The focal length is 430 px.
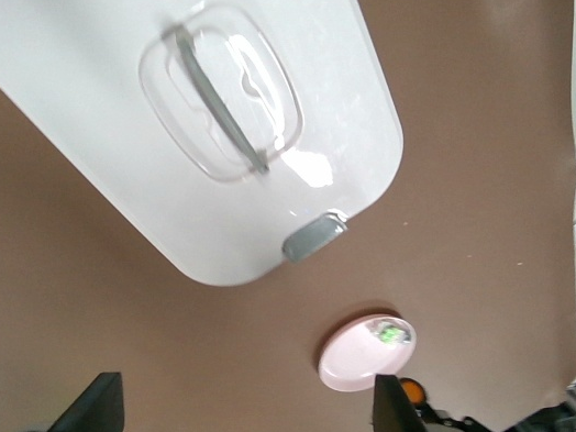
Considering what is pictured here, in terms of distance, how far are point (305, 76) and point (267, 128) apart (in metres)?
0.05

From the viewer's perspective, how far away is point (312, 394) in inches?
30.97

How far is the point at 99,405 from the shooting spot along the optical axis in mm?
125

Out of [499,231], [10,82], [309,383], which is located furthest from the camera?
[309,383]

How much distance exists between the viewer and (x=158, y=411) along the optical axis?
68.1 centimetres

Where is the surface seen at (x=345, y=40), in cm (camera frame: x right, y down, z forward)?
(4.3, -13.1, 32.4)

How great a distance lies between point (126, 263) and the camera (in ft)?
1.73

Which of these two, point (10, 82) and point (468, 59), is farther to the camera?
point (468, 59)

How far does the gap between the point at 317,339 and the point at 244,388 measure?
0.15 metres

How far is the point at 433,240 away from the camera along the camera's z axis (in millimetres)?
680

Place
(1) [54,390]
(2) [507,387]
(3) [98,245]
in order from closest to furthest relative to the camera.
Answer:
(3) [98,245] < (1) [54,390] < (2) [507,387]

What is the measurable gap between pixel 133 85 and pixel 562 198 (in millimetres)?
716

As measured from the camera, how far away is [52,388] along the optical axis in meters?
0.59

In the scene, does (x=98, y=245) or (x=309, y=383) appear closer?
(x=98, y=245)

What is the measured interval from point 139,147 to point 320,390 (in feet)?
2.07

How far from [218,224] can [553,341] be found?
937 millimetres

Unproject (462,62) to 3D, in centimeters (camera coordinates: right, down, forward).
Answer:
(21.3, -18.8, 53.6)

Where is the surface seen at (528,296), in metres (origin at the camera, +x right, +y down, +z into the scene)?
(0.474, 0.159, 0.845)

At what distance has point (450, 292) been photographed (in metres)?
0.76

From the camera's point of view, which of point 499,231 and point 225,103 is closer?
point 225,103

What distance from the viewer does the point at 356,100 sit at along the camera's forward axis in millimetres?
351

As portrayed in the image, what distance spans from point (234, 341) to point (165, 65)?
1.543 ft

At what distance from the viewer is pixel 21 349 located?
1.772 ft
